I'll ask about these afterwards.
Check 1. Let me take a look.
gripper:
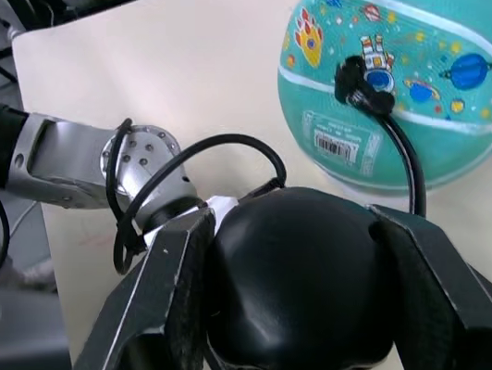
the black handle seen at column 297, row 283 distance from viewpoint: 7.2 centimetres
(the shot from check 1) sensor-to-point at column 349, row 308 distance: 7.0 centimetres
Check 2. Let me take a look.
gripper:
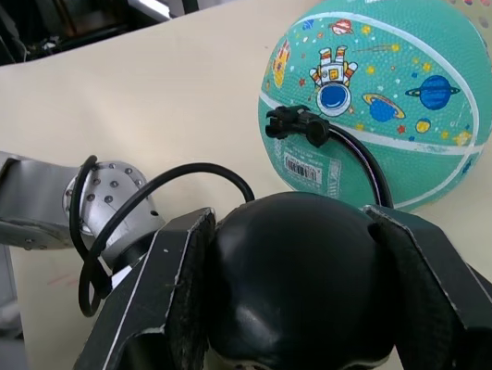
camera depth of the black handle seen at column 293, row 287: 7.0 centimetres
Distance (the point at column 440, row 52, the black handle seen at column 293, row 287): 17.8 centimetres
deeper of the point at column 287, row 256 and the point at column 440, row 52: the point at column 440, row 52
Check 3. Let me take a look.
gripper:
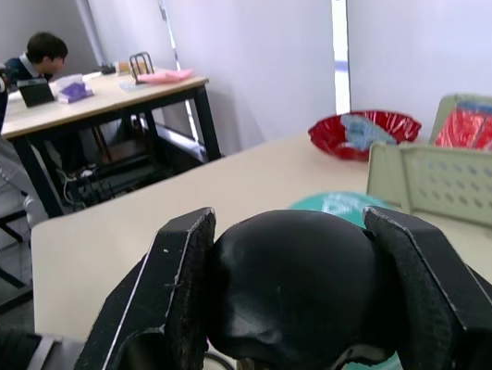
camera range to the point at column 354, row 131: 78.5 centimetres
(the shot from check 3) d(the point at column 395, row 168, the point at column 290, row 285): 48.5 centimetres
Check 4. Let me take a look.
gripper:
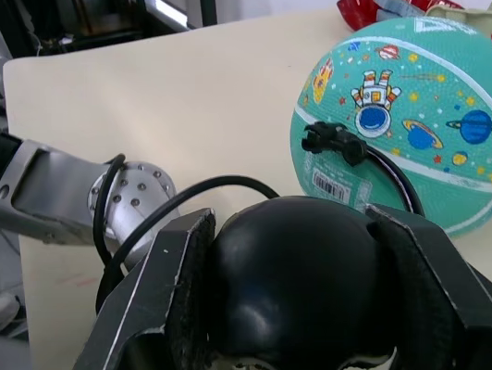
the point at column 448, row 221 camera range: 20.0 centimetres
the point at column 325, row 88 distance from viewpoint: 23.0 centimetres
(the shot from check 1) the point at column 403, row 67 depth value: 18.9 centimetres
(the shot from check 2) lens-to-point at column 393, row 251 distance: 7.8 centimetres
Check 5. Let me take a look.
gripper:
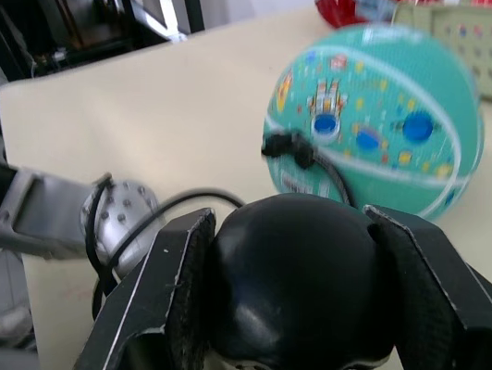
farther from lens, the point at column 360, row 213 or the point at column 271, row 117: the point at column 271, row 117
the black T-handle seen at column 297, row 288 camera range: 6.9 centimetres
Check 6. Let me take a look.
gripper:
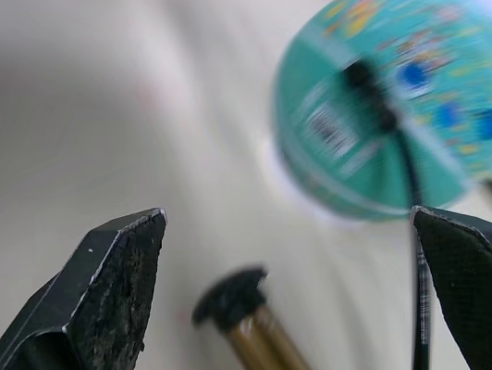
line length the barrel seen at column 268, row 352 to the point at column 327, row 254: 9.1 centimetres
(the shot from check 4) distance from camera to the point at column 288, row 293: 6.9 centimetres
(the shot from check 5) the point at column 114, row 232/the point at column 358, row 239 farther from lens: the point at column 114, row 232
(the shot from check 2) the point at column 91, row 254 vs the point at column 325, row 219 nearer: the point at column 325, row 219
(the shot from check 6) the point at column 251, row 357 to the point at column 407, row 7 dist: 20.5 centimetres
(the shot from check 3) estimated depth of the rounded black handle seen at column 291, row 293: 6.8 centimetres
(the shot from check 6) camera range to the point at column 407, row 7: 19.3 centimetres
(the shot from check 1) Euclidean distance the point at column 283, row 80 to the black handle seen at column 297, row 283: 20.3 centimetres
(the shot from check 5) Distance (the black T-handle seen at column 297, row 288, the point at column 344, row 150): 16.0 centimetres
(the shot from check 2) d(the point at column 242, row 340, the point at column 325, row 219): 3.2 centimetres
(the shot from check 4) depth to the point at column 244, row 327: 6.9 centimetres
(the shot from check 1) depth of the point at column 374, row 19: 19.6 centimetres
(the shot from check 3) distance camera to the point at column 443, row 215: 49.2 centimetres
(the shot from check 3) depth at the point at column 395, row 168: 50.7 centimetres
